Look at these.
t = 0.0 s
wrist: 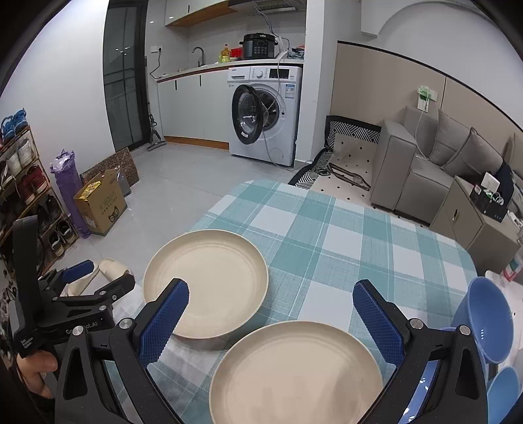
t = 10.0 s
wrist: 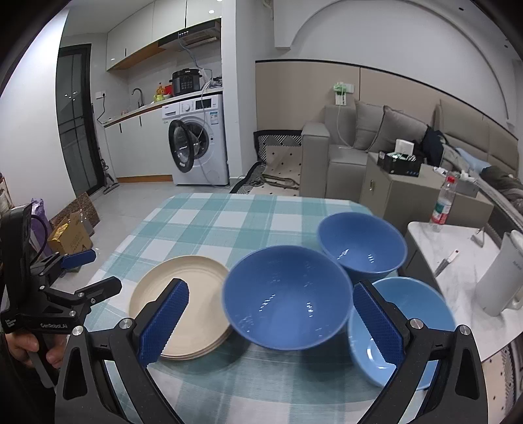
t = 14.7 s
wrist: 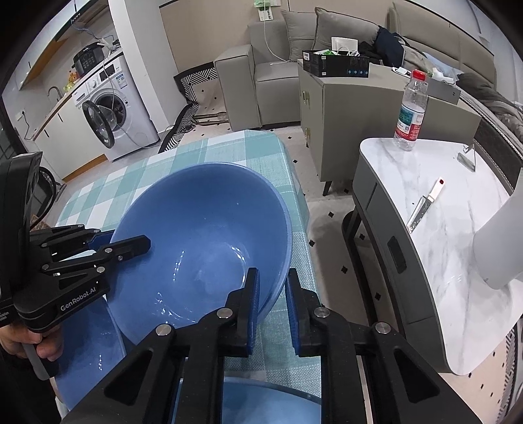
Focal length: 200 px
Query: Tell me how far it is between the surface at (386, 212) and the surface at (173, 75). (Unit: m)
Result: 1.87 m
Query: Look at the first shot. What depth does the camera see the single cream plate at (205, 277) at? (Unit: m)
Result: Close to 0.30 m.
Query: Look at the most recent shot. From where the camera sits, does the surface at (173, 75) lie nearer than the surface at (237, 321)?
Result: no
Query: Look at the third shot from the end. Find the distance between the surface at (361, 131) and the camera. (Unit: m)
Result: Somewhere near 1.60 m.
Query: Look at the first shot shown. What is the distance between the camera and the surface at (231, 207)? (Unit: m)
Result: Maybe 0.45 m.
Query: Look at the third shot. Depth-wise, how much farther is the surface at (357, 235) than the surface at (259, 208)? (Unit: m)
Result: Approximately 0.54 m.
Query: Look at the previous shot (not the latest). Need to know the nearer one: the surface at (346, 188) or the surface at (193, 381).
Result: The surface at (193, 381) is closer.
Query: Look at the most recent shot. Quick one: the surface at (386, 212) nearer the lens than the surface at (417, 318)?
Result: no
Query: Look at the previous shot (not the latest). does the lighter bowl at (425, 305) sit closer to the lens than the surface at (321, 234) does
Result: yes
